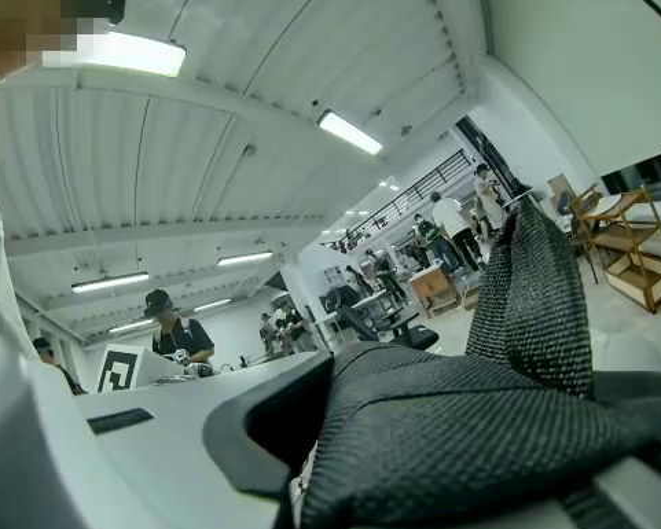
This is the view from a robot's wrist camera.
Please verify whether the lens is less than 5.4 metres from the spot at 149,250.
Yes

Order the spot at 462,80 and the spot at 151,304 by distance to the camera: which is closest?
Going with the spot at 151,304.

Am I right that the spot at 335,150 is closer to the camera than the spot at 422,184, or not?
Yes

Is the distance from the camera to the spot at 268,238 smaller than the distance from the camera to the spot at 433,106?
No

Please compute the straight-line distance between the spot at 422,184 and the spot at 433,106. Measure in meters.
My estimate is 3.97 metres.

